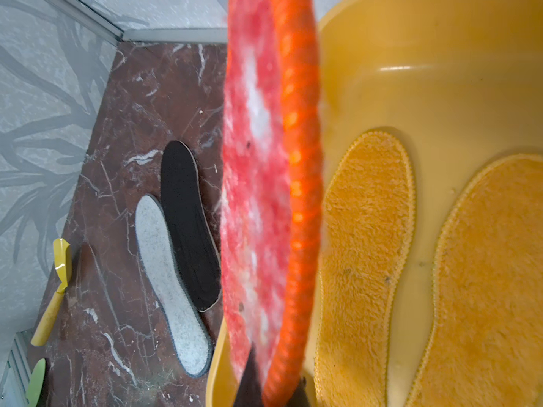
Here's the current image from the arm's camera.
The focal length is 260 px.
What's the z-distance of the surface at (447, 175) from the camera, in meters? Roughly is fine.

The camera is 0.20 meters from the surface at (447, 175).

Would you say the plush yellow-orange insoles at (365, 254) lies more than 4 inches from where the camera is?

yes

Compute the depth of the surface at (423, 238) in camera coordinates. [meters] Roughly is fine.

Maybe 0.20 meters.

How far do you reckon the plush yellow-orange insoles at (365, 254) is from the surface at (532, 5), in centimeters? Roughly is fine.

It comes to 17 centimeters.

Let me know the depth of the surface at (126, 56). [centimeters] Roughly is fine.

The surface at (126, 56) sits about 52 centimeters away.

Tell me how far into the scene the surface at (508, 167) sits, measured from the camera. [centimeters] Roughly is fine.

18 centimeters.

